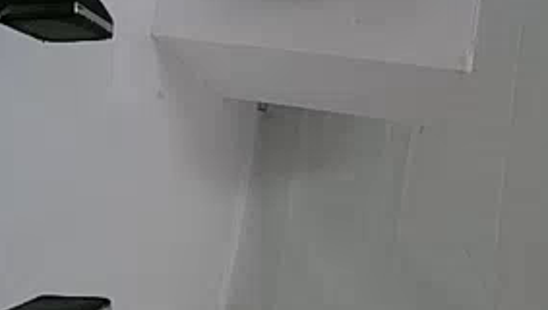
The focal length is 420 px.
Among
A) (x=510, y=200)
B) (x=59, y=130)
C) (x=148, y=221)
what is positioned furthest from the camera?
(x=510, y=200)

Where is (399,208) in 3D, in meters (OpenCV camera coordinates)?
(0.309, 0.131, 1.003)

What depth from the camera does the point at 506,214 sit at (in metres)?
0.956

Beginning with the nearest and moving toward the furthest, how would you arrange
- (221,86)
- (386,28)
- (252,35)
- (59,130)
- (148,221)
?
(59,130) < (386,28) < (252,35) < (148,221) < (221,86)

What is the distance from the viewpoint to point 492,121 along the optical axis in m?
0.997

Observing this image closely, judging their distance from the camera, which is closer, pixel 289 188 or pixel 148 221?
pixel 148 221

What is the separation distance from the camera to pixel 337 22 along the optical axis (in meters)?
0.504

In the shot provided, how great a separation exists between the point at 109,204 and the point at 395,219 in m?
0.695

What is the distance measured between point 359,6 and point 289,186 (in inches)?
24.45

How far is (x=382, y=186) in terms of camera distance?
1019mm

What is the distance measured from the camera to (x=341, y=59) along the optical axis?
1.666ft

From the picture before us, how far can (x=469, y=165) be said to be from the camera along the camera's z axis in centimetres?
98.9

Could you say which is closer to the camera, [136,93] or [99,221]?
[99,221]

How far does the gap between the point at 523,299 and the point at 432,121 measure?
0.551m

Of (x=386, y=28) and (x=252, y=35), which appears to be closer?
(x=386, y=28)

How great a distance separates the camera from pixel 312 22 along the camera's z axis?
0.511m

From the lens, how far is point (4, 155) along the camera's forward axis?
37.4 centimetres

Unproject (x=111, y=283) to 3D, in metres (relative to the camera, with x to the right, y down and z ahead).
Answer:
(-0.212, 0.169, 0.555)

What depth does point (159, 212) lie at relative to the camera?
25.90 inches

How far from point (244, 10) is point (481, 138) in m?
0.730

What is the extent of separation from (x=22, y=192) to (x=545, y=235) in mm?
1033

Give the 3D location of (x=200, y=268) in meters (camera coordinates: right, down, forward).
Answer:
(-0.148, 0.231, 0.854)

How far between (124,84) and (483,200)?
840mm
